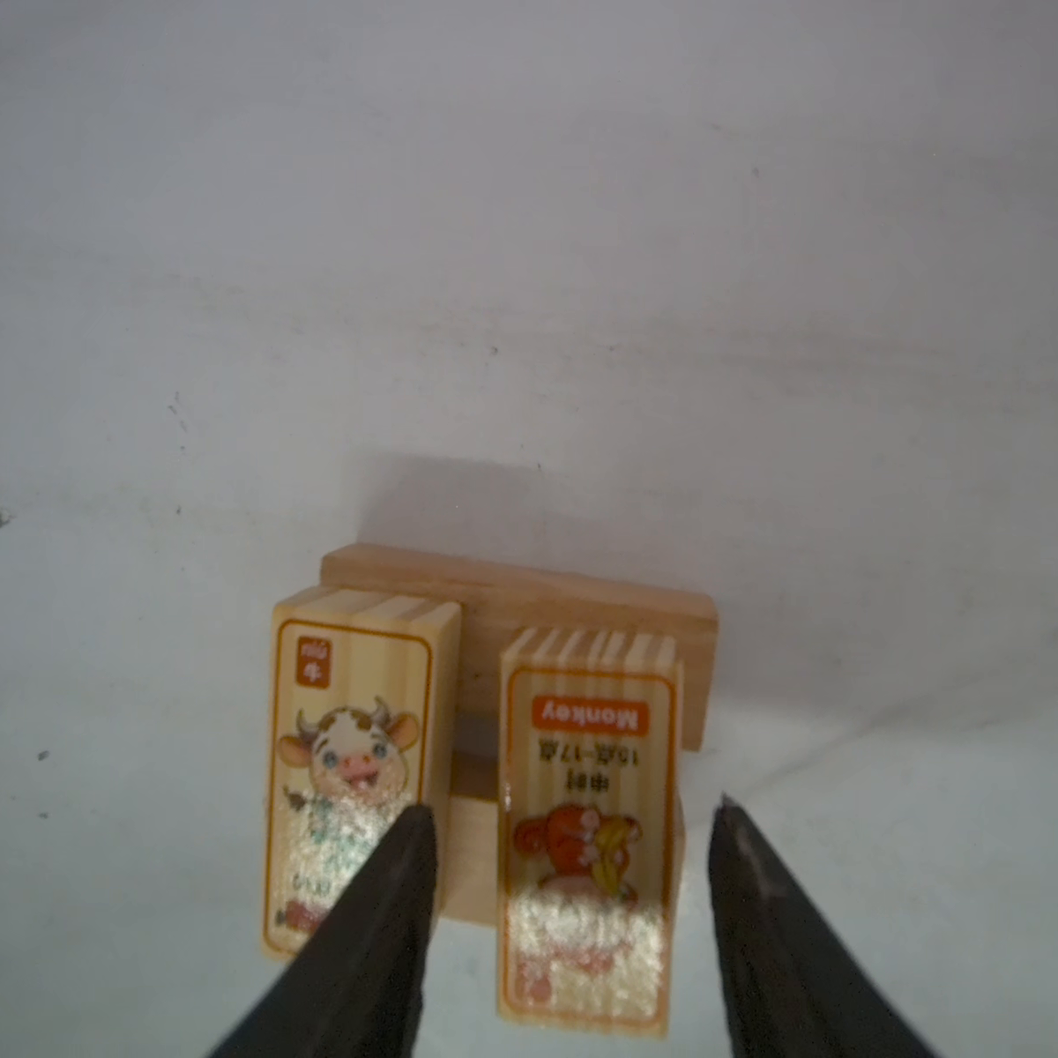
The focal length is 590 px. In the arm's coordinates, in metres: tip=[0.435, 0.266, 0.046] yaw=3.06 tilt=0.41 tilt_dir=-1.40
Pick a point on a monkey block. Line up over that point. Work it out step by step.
Monkey block: pixel (590, 823)
Spot straight below the gripper: (563, 835)
Error right in the image ≈ 0.005 m
Error up in the image ≈ 0.002 m
Image right, in the arm's axes = (cos(yaw), sin(yaw)) = (cos(3.06), sin(3.06)) = (-0.997, 0.082)
Image up, in the arm's axes = (-sin(yaw), cos(yaw)) = (-0.082, -0.997)
Move = error right · image right + error up · image up = 0.005 · (-0.997, 0.082) + 0.002 · (-0.082, -0.997) = (-0.005, -0.002) m
New position = tip + move = (0.435, 0.266) + (-0.005, -0.002) = (0.430, 0.264) m
Length of the move = √((-0.005)² + (-0.002)²) = 0.005 m
Lined up already (within 0.02 m)? 0.005 < 0.02, so yes
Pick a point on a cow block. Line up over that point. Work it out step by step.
Cow block: pixel (346, 733)
Spot straight below the gripper: (563, 835)
Error right in the image ≈ -0.036 m
Error up in the image ≈ 0.014 m
Image right, in the arm's axes = (cos(yaw), sin(yaw)) = (cos(3.06), sin(3.06)) = (-0.997, 0.082)
Image up, in the arm's axes = (-sin(yaw), cos(yaw)) = (-0.082, -0.997)
Move = error right · image right + error up · image up = -0.036 · (-0.997, 0.082) + 0.014 · (-0.082, -0.997) = (0.035, -0.017) m
New position = tip + move = (0.435, 0.266) + (0.035, -0.017) = (0.470, 0.249) m
Length of the move = √(0.035² + (-0.017)²) = 0.039 m
Lined up already (within 0.02 m)? 0.039 ≥ 0.02, so no
